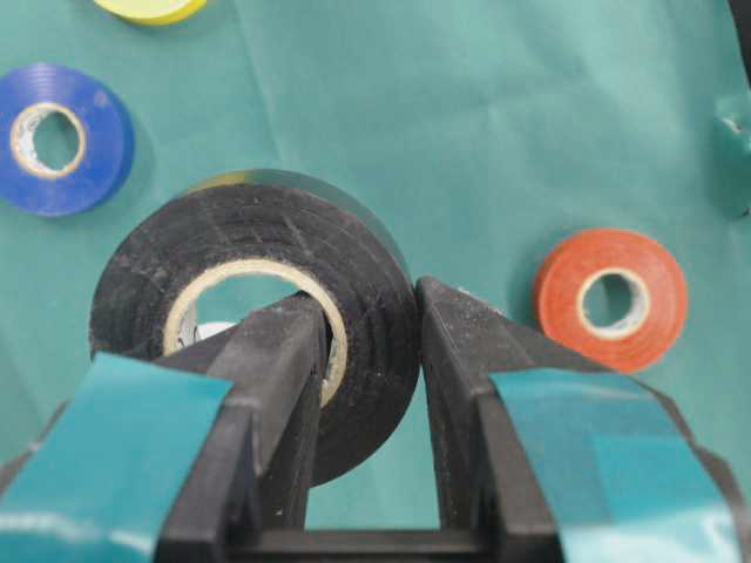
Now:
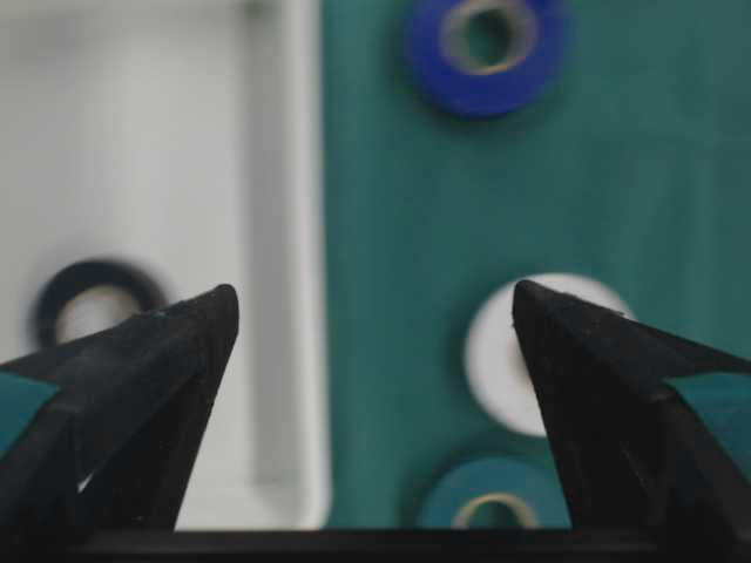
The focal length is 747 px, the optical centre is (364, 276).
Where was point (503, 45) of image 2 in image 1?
[78, 139]
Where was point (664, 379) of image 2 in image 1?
on the gripper
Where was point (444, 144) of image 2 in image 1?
[61, 241]
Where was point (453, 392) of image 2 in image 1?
hidden
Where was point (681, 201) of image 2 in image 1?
hidden
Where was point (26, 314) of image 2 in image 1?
out of view
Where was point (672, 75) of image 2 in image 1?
[239, 120]
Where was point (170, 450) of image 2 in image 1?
on the gripper
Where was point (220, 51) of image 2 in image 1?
out of view
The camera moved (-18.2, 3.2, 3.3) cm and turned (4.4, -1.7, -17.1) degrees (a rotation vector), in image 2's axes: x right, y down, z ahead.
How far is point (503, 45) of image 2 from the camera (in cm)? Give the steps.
Match in image 1: (78, 139)
Lens distortion: small
Corrected for the turn = (78, 139) rotated by (-4.4, 1.7, 17.1) degrees = (150, 125)
Shift in x = 150 - 503 = -353 px
Pixels from centre = 150 - 364 = -214 px
Depth = (focal length * move right - pixels from centre * move ahead) / shift = (747 * (-18.2) - (-214) * 3.3) / (-353) = (-13595.4 - (-706.2)) / (-353) = -12889.2 / (-353) = 36.5 cm
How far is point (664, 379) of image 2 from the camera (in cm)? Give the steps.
Match in image 1: it moves with the camera, so can't triangulate
Estimated depth ≈ 10.1 cm
